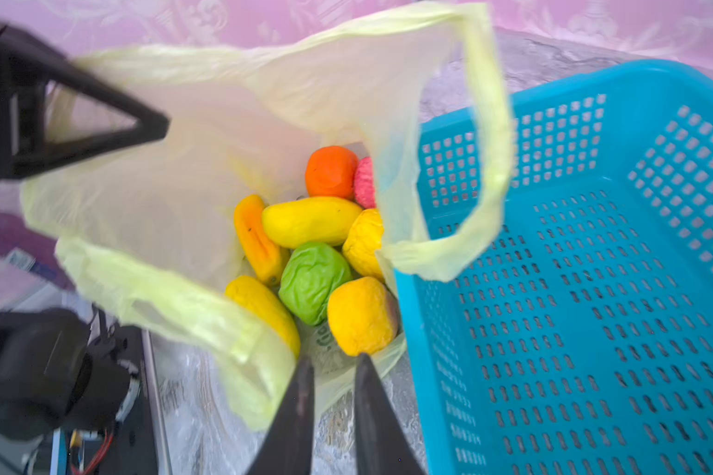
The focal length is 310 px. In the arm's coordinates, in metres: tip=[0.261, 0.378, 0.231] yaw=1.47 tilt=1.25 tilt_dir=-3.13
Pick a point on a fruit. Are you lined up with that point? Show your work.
Fruit: at (311, 221)
Going straight down, the gripper lands at: (415, 457)
Error right in the picture ≈ -0.072 m
Error up in the picture ≈ 0.194 m
Picture right, in the arm's axes = (cos(yaw), sin(yaw)) = (cos(1.47), sin(1.47)) = (0.101, 0.995)
Picture up, in the arm's axes = (-sin(yaw), cos(yaw)) = (-0.995, 0.101)
Move = error right * picture right + error up * picture up = -0.072 * (0.101, 0.995) + 0.194 * (-0.995, 0.101) = (-0.200, -0.052) m
Target = tip + move = (0.261, 0.378) + (-0.200, -0.052) = (0.061, 0.326) m
Distance to move = sqrt((-0.200)^2 + (-0.052)^2) = 0.207 m
Lined up (within 0.02 m)? 0.207 >= 0.02, so no
